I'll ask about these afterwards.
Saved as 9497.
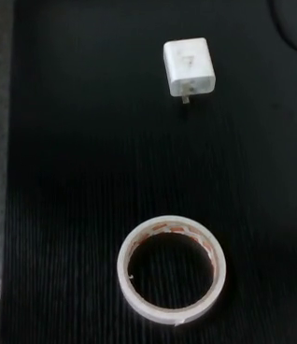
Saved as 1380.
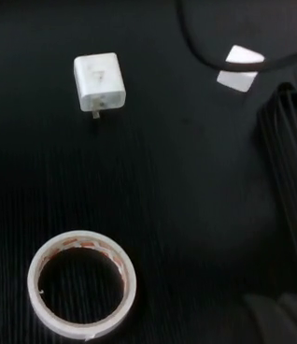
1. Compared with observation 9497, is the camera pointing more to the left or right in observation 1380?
right
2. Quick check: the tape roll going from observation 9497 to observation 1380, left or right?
left
